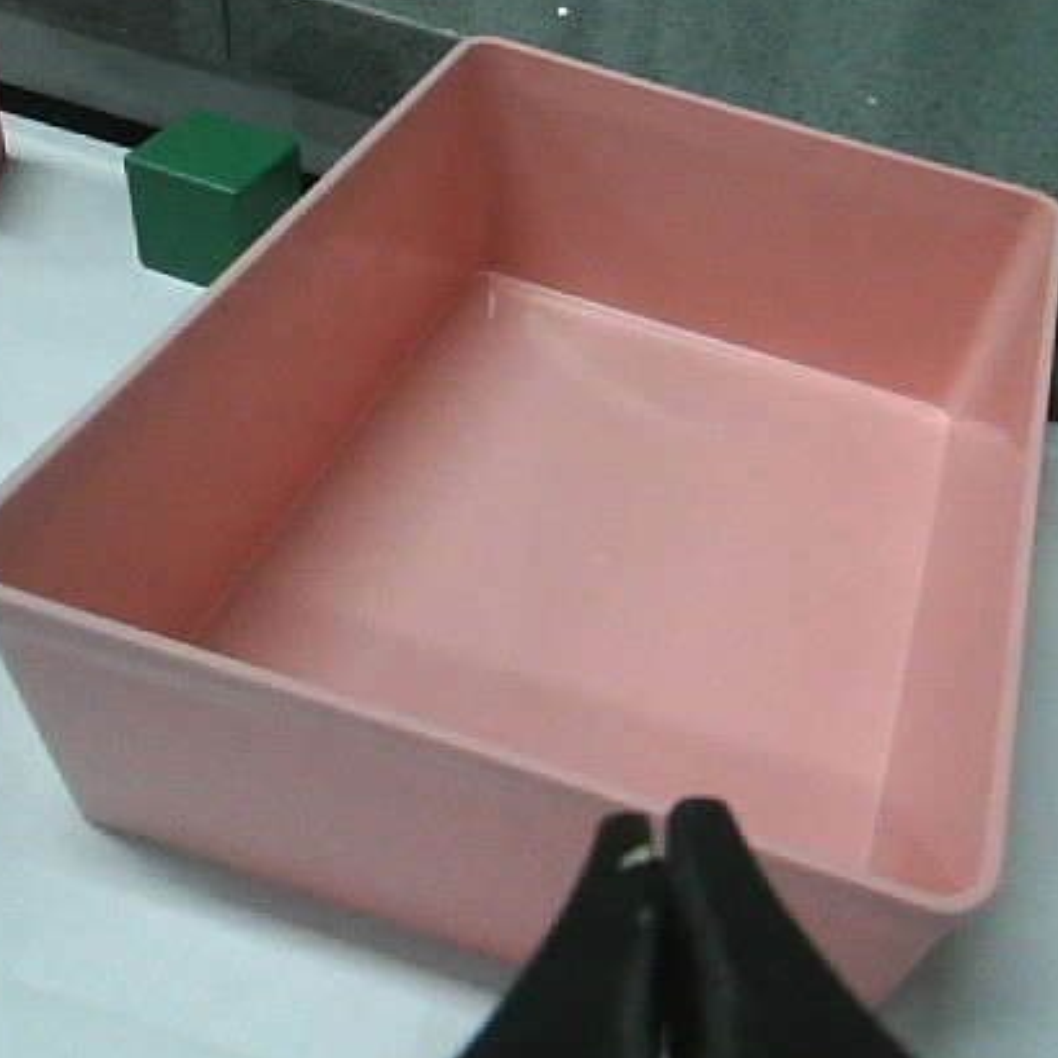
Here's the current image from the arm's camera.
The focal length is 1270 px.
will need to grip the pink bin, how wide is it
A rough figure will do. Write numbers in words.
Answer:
Nine inches.
